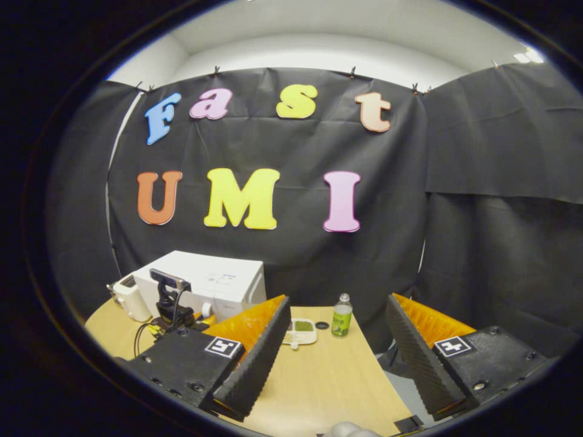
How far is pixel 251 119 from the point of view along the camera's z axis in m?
0.845

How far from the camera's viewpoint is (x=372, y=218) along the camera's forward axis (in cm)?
85.3

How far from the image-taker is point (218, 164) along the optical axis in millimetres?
863

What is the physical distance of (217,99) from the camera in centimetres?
80.4

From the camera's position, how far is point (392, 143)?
0.809m

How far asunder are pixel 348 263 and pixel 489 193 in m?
0.714

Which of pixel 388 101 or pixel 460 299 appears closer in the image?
pixel 460 299

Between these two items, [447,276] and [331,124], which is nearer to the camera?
[447,276]

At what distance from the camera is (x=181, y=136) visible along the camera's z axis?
80.6cm

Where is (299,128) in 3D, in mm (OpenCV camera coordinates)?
(20, -489, 853)

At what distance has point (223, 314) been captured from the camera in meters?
0.445

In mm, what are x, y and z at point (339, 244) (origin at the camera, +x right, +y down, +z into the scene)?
(214, 133, 857)

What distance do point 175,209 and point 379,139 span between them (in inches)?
41.84

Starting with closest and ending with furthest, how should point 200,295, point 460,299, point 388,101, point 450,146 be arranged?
point 200,295 → point 460,299 → point 450,146 → point 388,101

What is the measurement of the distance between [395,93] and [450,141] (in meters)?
0.499

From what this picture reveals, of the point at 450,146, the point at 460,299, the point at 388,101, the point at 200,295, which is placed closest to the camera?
the point at 200,295

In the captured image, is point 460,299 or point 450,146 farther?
point 450,146

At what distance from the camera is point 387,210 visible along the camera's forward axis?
2.774ft

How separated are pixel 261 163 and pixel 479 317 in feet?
3.999

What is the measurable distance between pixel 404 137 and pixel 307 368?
119.5 cm

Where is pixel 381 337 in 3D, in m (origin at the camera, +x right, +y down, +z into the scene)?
(0.505, 0.836, 0.894)

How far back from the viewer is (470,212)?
529mm

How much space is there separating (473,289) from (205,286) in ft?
3.116
